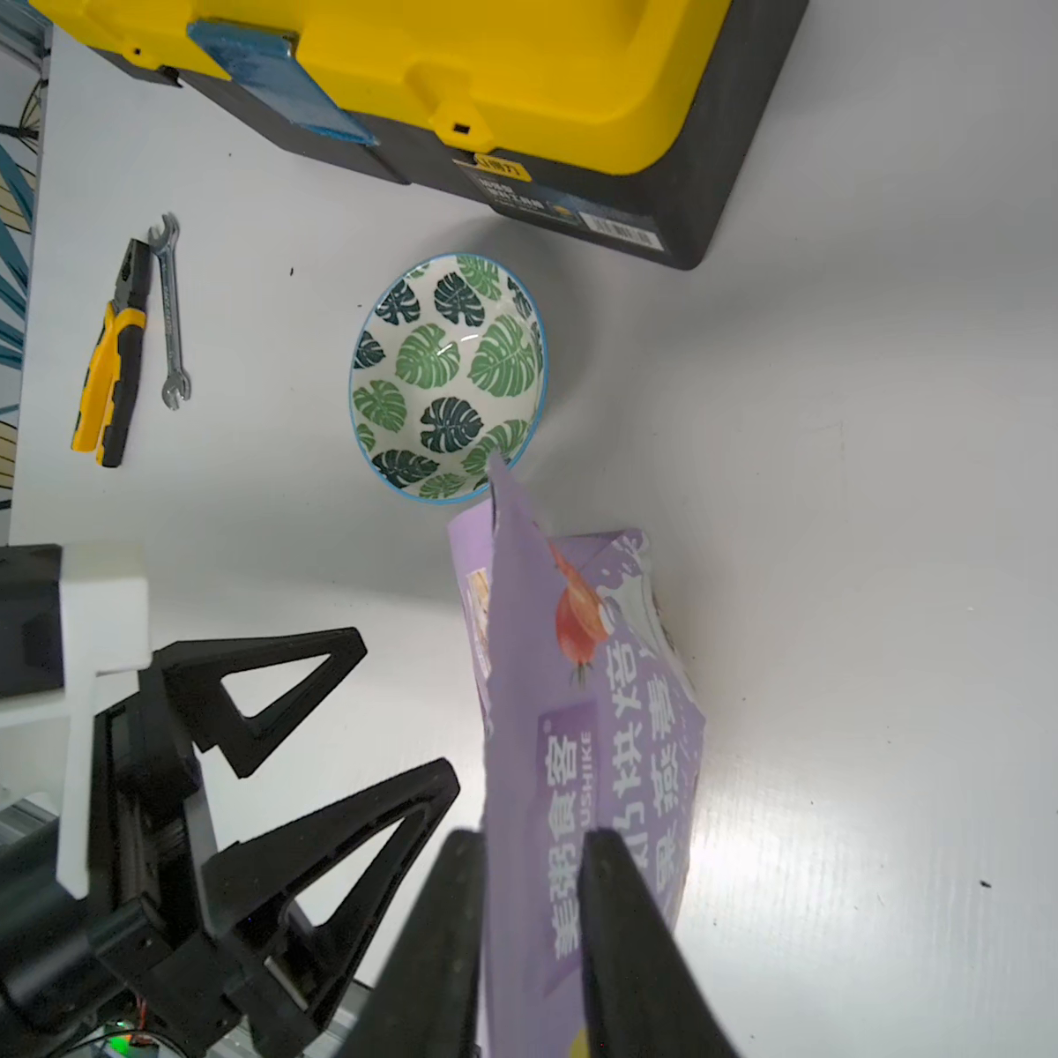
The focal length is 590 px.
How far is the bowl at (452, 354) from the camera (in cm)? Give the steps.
Actual size ≈ 11.3 cm
Edges: (350, 373), (547, 382)
Size in pixels = √((547 − 350)² + (382 − 373)²) = 197 px
Distance from the camera = focal length × actual size / size in pixels = 590 × 11.3 / 197 = 33.8 cm
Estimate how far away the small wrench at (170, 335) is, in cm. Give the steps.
Actual size ≈ 15.2 cm
Edges: (162, 217), (176, 409)
Size in pixels = √((176 − 162)² + (409 − 217)²) = 193 px
Distance from the camera = focal length × actual size / size in pixels = 590 × 15.2 / 193 = 46.5 cm
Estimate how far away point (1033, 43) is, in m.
0.256
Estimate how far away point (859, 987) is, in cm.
27.3
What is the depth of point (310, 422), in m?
0.421
